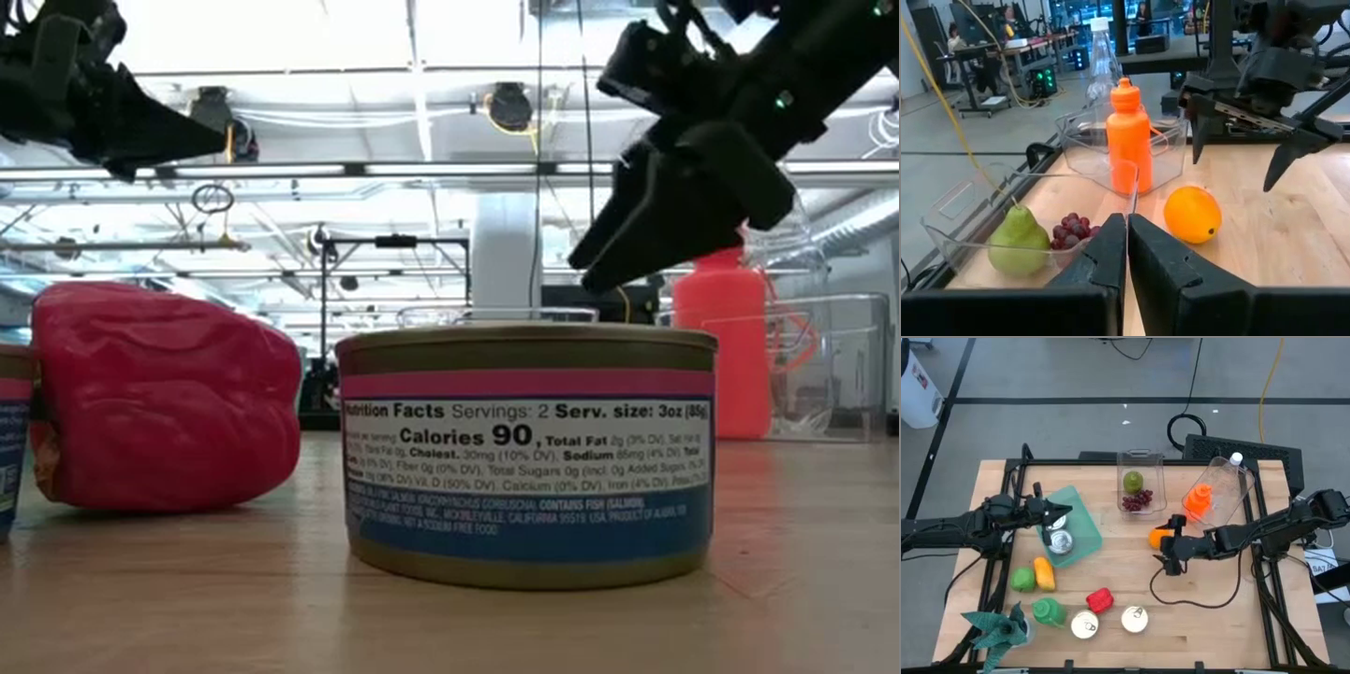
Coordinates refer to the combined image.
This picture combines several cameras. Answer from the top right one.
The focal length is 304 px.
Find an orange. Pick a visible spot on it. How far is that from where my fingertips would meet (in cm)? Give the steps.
Where the fingertips would meet: at (1125, 223), depth ~ 11.0 cm
Orange: at (1193, 214), depth ~ 38.0 cm
Ahead = object depth - fingertip depth = 38.0 - 11.0 = 27.0 cm
Right of the fingertips ~ 11.1 cm
Down from the fingertips ~ 3.5 cm
Total distance = sqrt(ahead**2 + right**2 + down**2) = sqrt(27.0**2 + 11.1**2 + 3.5**2) = 29.4 cm
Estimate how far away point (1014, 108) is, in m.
4.39
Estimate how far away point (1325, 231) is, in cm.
39.5
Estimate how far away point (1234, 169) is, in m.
0.57
